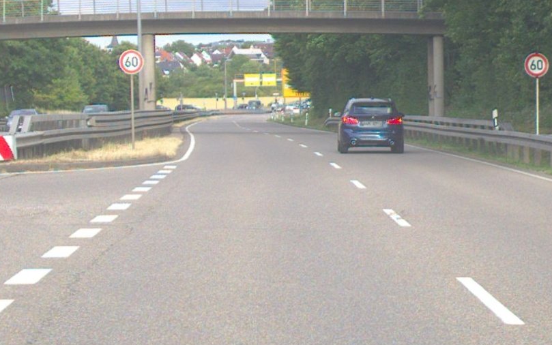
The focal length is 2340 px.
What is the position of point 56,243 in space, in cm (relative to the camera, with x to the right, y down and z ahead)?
(-227, 73, 2422)

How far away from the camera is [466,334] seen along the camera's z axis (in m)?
15.0

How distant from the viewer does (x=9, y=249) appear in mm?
23197

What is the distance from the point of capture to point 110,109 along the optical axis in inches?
2718

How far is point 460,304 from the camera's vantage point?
17.2 metres

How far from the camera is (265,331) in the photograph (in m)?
15.1

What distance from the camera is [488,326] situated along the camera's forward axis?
15535 millimetres

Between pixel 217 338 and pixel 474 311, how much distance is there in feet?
8.78

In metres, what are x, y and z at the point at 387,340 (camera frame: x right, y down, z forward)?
(0.70, 1.05, 14.66)

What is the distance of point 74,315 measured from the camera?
16.3m

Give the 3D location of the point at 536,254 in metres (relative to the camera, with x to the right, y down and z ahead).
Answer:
(2.51, 0.79, 22.55)

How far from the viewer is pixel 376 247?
23.4 metres

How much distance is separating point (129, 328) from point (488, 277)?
5255 mm

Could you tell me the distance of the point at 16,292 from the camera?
18.0 m

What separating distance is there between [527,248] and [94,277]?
18.2 ft

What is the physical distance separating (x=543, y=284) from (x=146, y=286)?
10.7 feet
